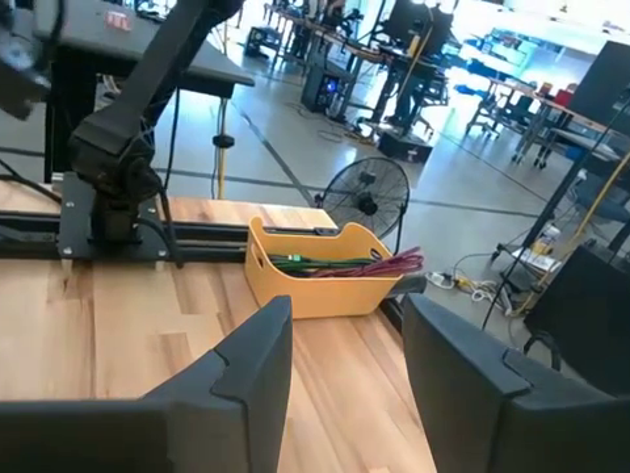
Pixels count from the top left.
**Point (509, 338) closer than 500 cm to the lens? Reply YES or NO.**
YES

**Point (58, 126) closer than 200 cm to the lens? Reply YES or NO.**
YES

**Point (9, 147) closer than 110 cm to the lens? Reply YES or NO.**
NO

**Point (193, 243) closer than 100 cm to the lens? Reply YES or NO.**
YES

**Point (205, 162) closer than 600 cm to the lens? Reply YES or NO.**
YES

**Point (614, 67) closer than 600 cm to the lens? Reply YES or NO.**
YES

